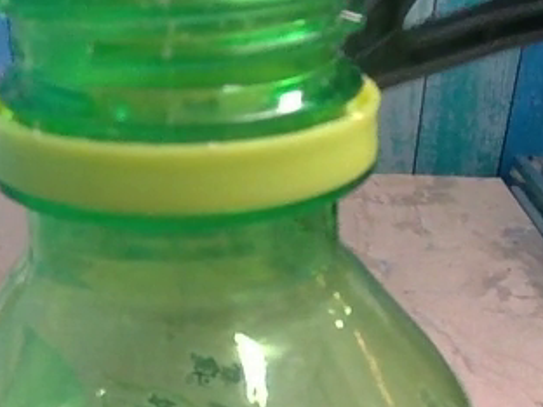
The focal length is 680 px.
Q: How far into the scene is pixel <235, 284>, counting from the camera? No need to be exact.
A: 7 centimetres
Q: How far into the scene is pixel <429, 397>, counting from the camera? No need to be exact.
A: 7 centimetres
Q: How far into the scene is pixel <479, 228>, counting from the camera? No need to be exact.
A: 53 centimetres
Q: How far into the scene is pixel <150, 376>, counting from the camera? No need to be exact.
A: 6 centimetres
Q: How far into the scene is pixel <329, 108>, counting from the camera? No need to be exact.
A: 7 centimetres
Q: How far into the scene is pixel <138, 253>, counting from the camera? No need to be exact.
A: 7 centimetres
